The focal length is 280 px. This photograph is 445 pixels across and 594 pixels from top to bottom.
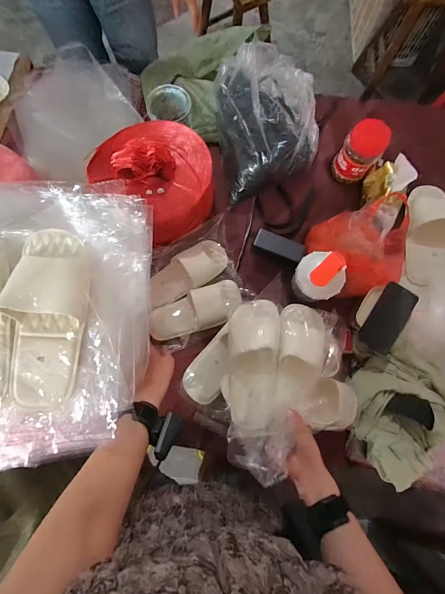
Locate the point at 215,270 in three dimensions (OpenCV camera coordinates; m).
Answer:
(-0.018, -0.070, 0.739)

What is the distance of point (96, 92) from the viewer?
0.839 metres

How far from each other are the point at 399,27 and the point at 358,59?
47.0 centimetres

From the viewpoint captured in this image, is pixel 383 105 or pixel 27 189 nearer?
pixel 27 189

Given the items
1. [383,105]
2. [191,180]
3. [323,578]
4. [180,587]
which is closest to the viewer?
[180,587]

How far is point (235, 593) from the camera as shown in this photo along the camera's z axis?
25.5 centimetres

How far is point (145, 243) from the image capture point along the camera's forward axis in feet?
1.715

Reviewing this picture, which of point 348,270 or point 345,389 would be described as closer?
point 345,389

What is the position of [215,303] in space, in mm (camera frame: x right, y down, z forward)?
(-16, 15, 707)

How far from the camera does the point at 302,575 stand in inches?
11.34

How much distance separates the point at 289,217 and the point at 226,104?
0.325m

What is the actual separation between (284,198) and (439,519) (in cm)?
167.0

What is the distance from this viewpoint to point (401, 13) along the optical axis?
1.312m

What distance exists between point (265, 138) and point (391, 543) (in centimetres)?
187.6

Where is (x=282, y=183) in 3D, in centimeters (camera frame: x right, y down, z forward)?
(16.3, -31.0, 76.6)

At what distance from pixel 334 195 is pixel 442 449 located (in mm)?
695

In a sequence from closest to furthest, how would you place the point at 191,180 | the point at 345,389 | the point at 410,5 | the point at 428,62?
the point at 345,389
the point at 191,180
the point at 410,5
the point at 428,62

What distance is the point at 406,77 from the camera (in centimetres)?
188.1

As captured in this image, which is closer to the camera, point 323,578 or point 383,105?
point 323,578

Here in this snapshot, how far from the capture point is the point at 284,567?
0.953 ft

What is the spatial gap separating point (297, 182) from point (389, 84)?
76.13 inches

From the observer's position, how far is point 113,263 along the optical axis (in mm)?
472

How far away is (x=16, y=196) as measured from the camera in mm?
478
